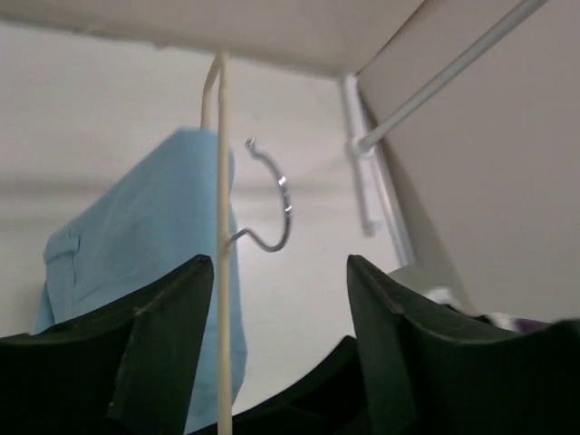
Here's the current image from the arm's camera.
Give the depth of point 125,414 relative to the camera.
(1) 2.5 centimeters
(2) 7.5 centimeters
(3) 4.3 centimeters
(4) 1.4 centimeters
2
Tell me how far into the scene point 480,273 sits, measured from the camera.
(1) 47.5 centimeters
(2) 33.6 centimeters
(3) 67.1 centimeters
3
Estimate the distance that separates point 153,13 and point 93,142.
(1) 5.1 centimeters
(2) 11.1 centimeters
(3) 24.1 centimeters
3
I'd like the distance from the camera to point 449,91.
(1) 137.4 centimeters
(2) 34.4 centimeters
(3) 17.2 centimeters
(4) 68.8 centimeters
4
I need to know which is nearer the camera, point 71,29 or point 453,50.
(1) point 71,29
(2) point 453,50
1
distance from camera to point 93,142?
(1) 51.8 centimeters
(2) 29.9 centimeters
1
